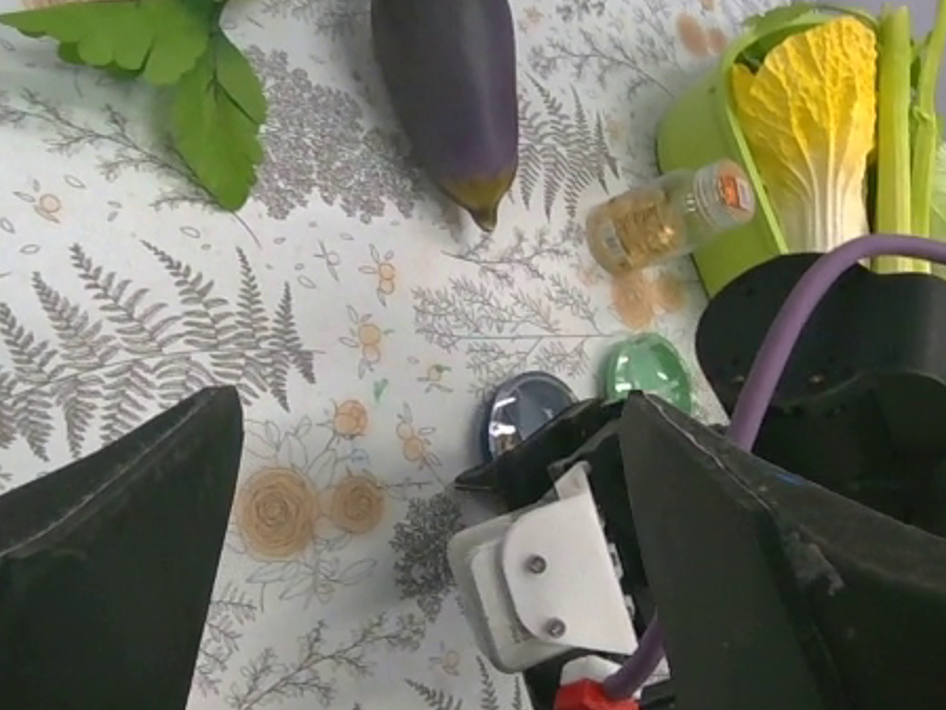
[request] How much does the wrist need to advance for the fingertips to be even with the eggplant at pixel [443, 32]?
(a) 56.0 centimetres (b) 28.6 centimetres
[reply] (b)
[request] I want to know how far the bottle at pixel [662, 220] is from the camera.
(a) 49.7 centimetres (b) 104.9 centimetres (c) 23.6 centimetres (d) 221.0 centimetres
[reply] (a)
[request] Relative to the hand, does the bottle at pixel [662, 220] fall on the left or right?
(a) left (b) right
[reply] (b)
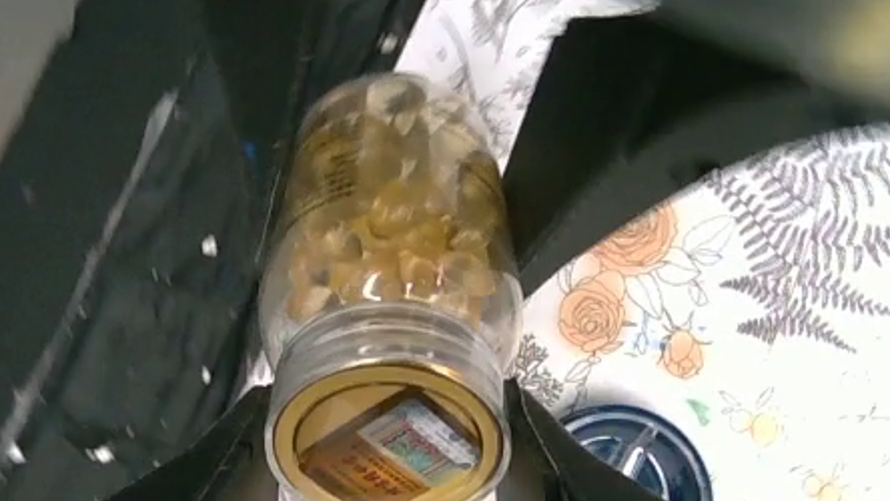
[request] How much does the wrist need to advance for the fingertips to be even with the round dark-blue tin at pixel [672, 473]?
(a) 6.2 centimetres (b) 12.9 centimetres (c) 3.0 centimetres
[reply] (a)
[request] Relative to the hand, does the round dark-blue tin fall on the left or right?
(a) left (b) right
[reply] (b)
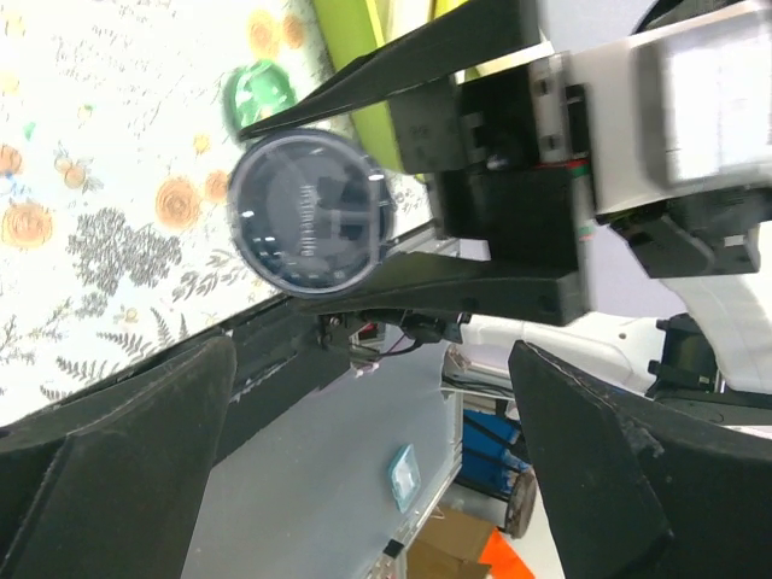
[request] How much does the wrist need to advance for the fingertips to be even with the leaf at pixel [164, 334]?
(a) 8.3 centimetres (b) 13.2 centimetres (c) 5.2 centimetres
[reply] (b)
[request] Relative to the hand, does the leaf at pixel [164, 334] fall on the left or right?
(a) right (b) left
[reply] (b)
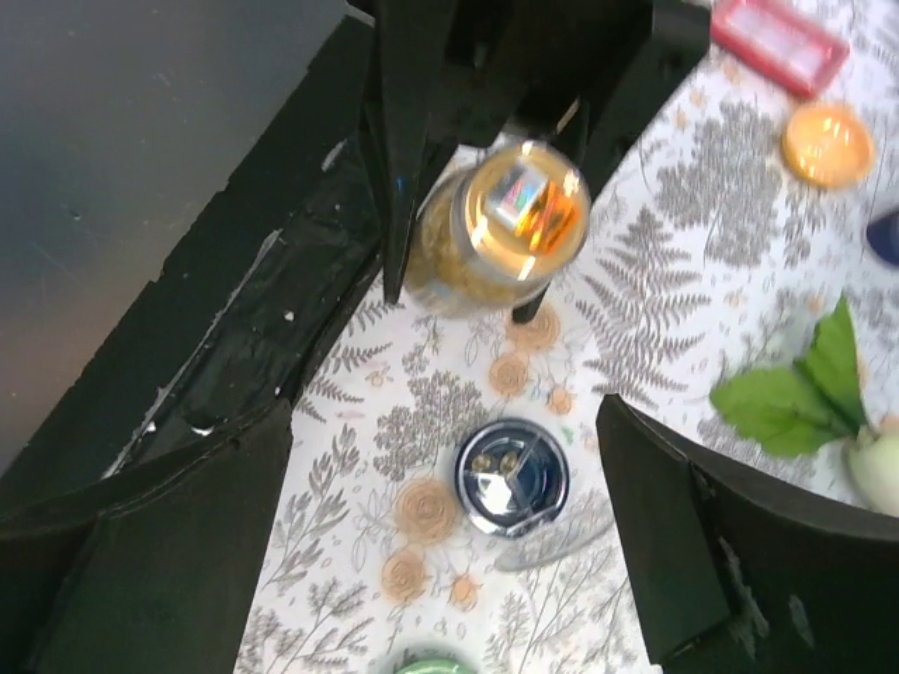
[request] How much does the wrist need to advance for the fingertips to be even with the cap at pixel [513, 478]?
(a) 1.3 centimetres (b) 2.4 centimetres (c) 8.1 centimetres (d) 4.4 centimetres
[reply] (c)
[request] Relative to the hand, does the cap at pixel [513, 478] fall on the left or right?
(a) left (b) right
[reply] (b)
